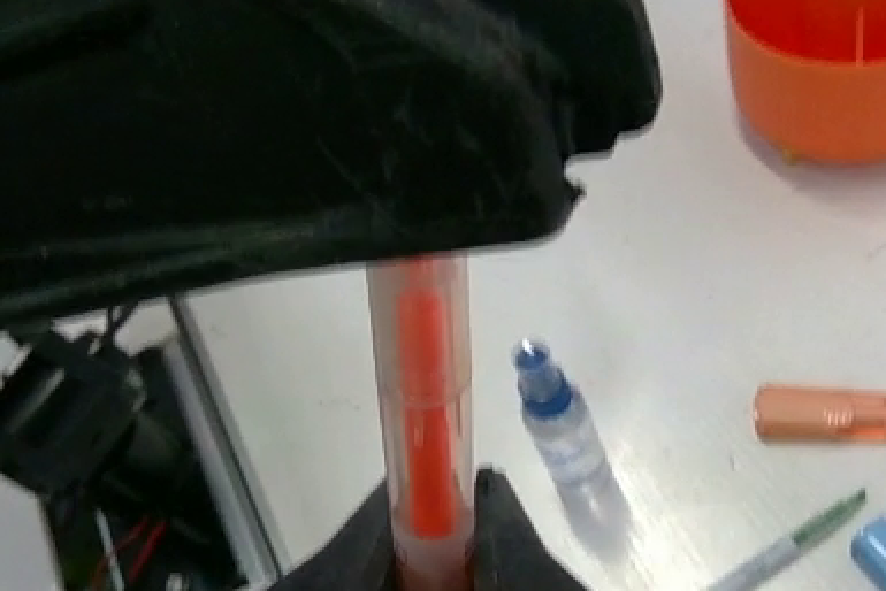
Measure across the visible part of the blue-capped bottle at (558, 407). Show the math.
Actual size ≈ 2.9 cm
Edges: (525, 425), (580, 397)
Size in pixels = √((580 − 525)² + (425 − 397)²) = 62 px
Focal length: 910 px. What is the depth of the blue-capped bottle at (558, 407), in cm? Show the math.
Depth = focal length × actual size ÷ size in pixels = 910 × 2.9 ÷ 62 = 42.6 cm
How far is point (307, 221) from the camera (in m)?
0.076
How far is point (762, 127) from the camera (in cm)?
54.3
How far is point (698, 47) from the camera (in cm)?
62.7
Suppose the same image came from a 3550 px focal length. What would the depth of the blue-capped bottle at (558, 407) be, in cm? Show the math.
Depth = focal length × actual size ÷ size in pixels = 3550 × 2.9 ÷ 62 = 166.0 cm
